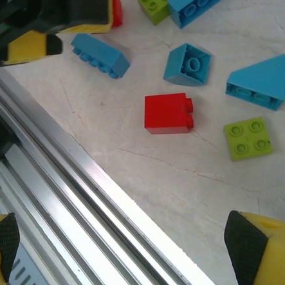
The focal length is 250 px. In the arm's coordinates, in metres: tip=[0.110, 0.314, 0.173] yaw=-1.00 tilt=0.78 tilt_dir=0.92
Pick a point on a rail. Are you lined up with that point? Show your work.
Rail: pixel (63, 188)
Going straight down, the gripper lands at: (175, 210)
Error right in the image ≈ -0.125 m
Error up in the image ≈ 0.022 m
Image right, in the arm's axes = (cos(yaw), sin(yaw)) = (cos(-1.00), sin(-1.00)) = (0.540, -0.841)
Image up, in the arm's axes = (-sin(yaw), cos(yaw)) = (0.841, 0.540)
Move = error right * image right + error up * image up = -0.125 * (0.540, -0.841) + 0.022 * (0.841, 0.540) = (-0.049, 0.117) m
New position = tip + move = (0.110, 0.314) + (-0.049, 0.117) = (0.061, 0.431) m
Distance to move = sqrt((-0.049)^2 + 0.117^2) = 0.127 m
Lined up (within 0.02 m)? 0.127 >= 0.02, so no
